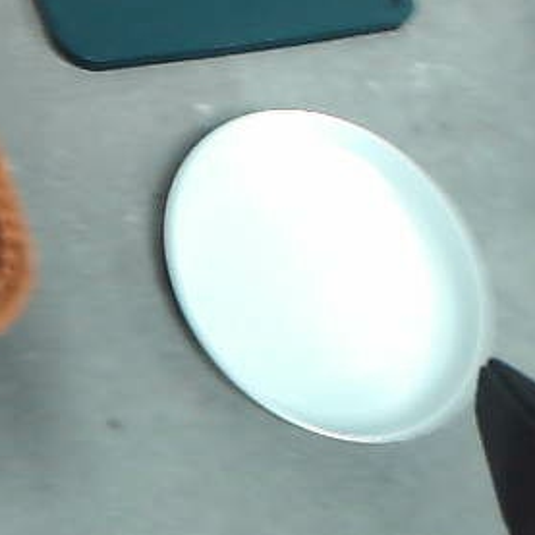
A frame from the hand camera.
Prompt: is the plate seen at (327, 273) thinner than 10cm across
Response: No.

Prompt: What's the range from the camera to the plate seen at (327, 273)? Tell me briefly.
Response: I'd say 47.6cm.

